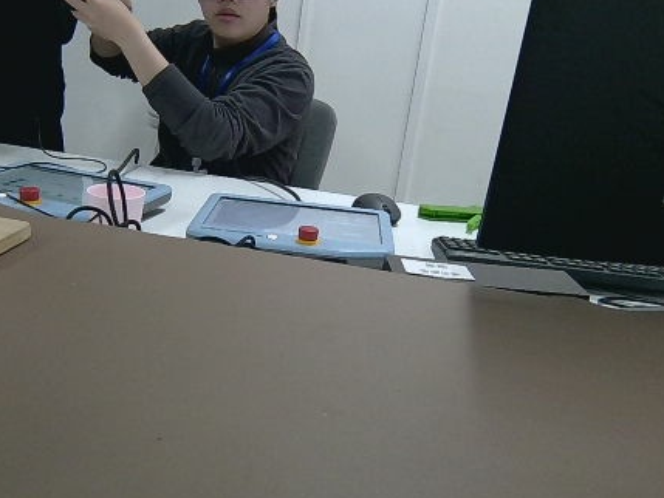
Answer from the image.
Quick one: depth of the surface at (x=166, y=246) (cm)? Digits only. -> 70.5
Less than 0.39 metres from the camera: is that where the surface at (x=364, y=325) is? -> No
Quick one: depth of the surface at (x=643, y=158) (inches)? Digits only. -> 28.0
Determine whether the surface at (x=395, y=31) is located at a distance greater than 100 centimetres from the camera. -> Yes
